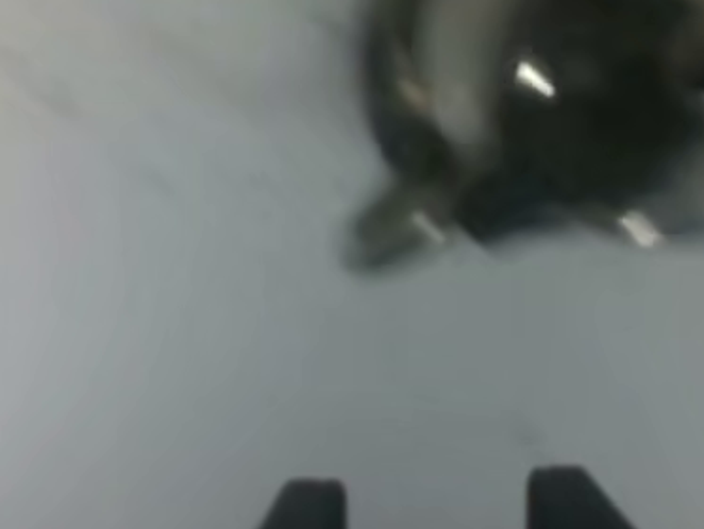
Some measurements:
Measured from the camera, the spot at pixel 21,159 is 10.8 in away.
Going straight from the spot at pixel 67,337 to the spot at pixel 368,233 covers 3.1 in.
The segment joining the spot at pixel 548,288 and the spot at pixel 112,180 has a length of 4.5 in.
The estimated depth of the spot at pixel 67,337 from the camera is 11.3 in.
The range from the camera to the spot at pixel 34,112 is 10.8 in.
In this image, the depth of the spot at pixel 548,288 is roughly 11.8 in.
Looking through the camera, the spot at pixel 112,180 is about 11.0 in away.
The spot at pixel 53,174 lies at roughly 10.9 in from the camera.
